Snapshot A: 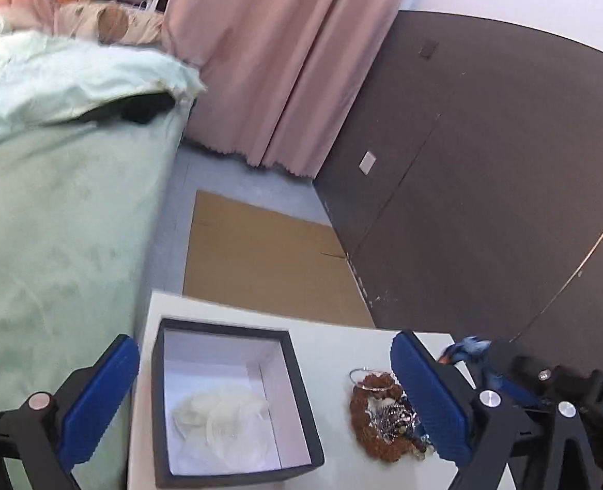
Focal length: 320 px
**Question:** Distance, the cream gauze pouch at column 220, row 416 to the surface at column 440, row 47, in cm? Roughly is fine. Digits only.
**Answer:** 146

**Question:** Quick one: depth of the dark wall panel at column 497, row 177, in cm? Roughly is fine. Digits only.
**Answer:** 80

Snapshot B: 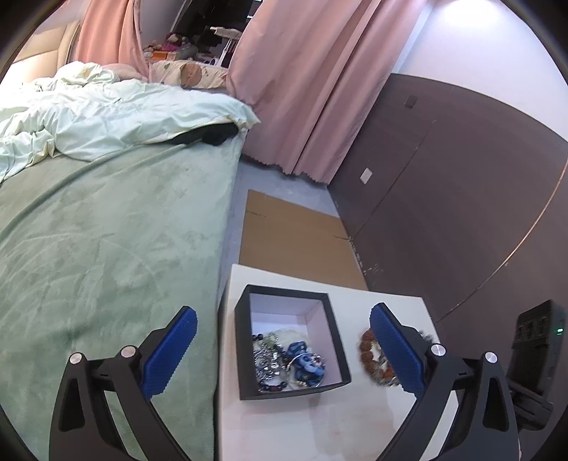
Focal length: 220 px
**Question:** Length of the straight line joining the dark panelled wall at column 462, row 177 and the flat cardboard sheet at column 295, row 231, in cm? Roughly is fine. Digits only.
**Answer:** 93

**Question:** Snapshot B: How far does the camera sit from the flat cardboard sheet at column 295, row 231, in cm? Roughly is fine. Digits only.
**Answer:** 124

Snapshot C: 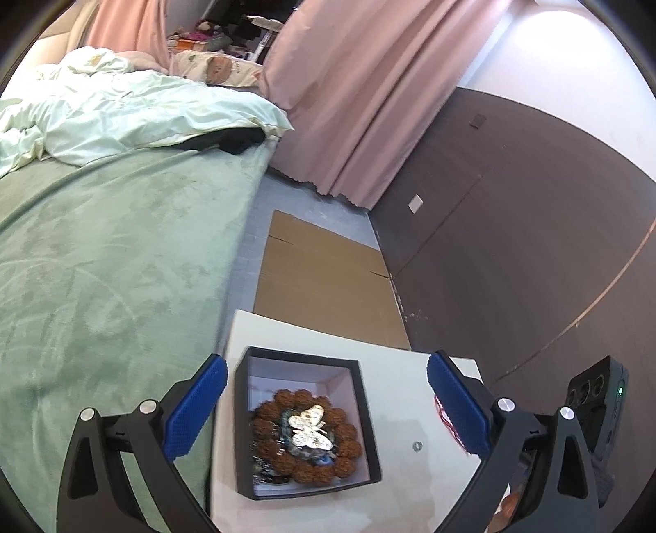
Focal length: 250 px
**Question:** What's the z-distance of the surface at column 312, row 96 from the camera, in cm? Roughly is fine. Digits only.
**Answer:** 118

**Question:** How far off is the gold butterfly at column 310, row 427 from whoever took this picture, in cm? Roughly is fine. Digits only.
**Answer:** 19

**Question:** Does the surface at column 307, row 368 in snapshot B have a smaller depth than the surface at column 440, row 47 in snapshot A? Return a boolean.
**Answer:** True

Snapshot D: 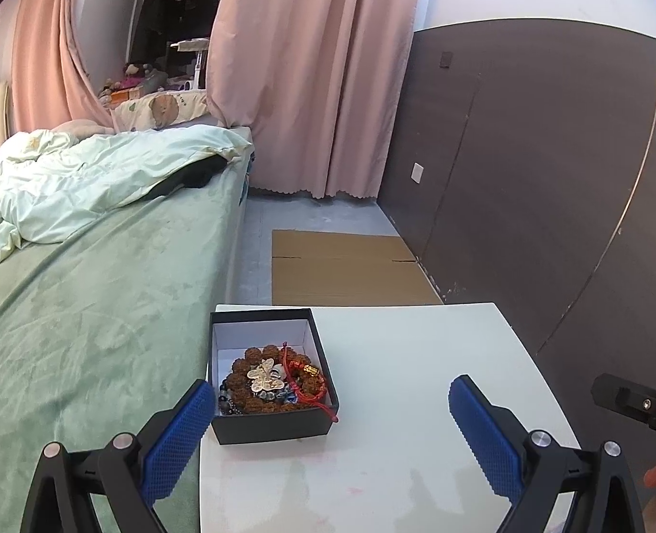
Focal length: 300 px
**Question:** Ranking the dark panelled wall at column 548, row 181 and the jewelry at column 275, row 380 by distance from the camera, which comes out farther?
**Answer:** dark panelled wall

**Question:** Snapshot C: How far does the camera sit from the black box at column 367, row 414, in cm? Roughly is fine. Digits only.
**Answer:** 20

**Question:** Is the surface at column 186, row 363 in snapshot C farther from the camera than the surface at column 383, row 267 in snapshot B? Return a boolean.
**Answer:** False

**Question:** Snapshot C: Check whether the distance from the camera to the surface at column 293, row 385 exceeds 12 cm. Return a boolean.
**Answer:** True

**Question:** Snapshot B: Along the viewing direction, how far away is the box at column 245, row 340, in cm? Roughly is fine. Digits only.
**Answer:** 19

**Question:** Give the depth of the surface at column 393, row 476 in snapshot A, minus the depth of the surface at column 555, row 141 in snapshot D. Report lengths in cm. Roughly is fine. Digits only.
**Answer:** -36

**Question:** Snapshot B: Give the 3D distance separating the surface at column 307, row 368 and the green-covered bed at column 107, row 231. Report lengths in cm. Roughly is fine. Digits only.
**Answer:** 34

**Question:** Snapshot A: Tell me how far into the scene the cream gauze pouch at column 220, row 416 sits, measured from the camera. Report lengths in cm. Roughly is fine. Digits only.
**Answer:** 21

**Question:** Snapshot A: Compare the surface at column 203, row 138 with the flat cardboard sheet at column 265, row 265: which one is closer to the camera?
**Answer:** flat cardboard sheet at column 265, row 265

